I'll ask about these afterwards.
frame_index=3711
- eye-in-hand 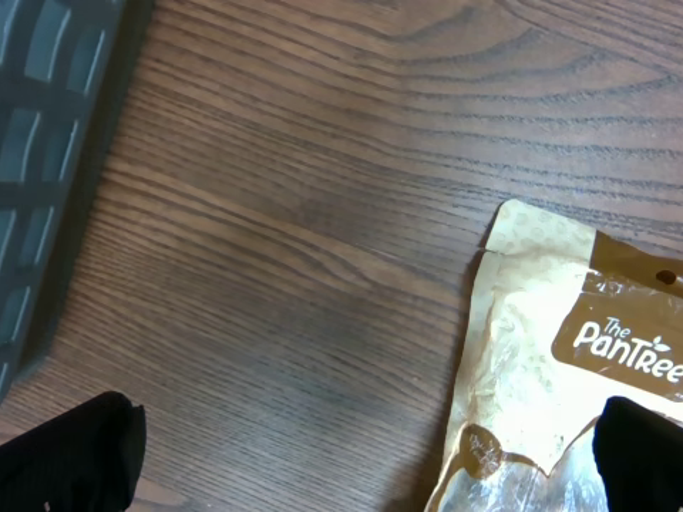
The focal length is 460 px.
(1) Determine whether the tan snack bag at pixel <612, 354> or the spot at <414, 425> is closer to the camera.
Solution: the tan snack bag at pixel <612, 354>
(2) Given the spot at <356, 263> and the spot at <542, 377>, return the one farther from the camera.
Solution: the spot at <356, 263>
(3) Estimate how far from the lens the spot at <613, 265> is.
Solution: 20.2 centimetres
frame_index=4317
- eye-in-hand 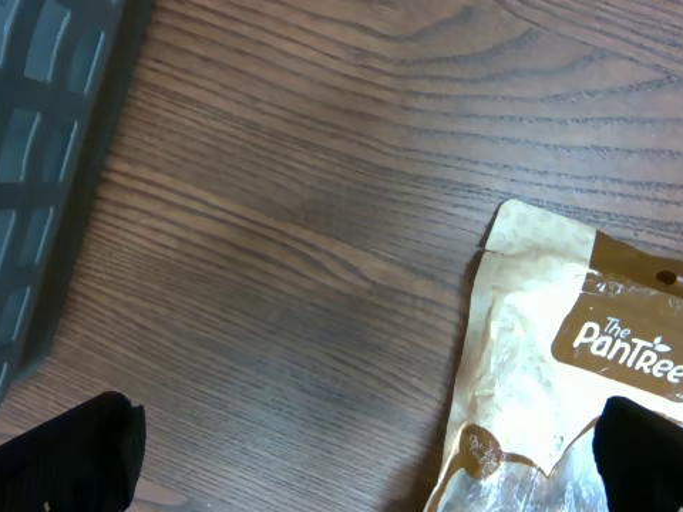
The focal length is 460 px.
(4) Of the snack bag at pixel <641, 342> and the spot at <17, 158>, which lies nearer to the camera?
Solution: the spot at <17, 158>
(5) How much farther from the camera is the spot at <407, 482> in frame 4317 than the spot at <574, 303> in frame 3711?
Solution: 3.6 centimetres
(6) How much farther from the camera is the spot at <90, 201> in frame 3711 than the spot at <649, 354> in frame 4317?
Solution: 4.8 centimetres
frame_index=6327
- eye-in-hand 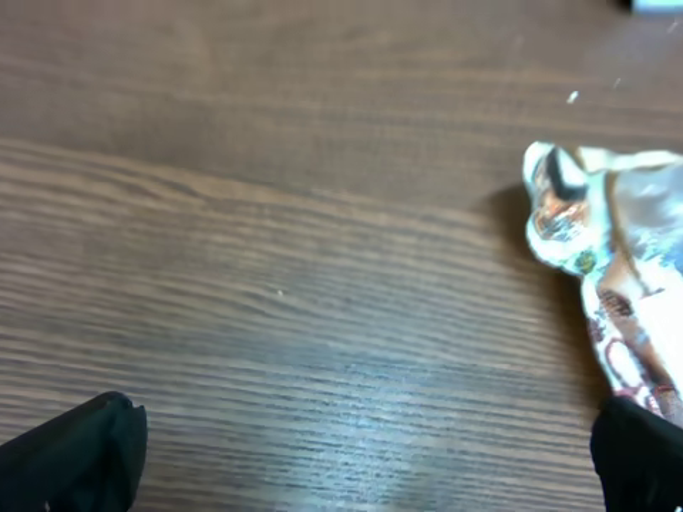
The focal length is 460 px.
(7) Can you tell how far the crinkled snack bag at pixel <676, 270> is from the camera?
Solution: 17.9 centimetres
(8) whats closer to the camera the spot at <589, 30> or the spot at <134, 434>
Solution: the spot at <134, 434>
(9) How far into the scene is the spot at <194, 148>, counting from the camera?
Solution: 20.6 centimetres
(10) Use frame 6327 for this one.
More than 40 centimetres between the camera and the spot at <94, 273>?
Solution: no
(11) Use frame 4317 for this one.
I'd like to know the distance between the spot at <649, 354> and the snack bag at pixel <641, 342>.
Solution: 0.8 centimetres
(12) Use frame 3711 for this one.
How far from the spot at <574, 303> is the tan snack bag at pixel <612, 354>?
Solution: 3.1 centimetres
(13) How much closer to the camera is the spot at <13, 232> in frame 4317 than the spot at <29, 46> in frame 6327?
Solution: 4.4 centimetres
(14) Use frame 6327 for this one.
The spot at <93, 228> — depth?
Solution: 18.0 centimetres
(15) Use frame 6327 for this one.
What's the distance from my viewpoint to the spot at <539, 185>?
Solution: 19.5 centimetres
